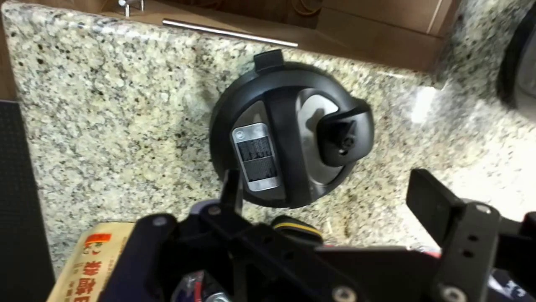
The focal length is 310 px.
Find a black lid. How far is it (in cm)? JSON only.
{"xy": [293, 146], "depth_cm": 36.5}
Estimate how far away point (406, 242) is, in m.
0.621
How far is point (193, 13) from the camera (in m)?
1.023
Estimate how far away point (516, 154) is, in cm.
55.0
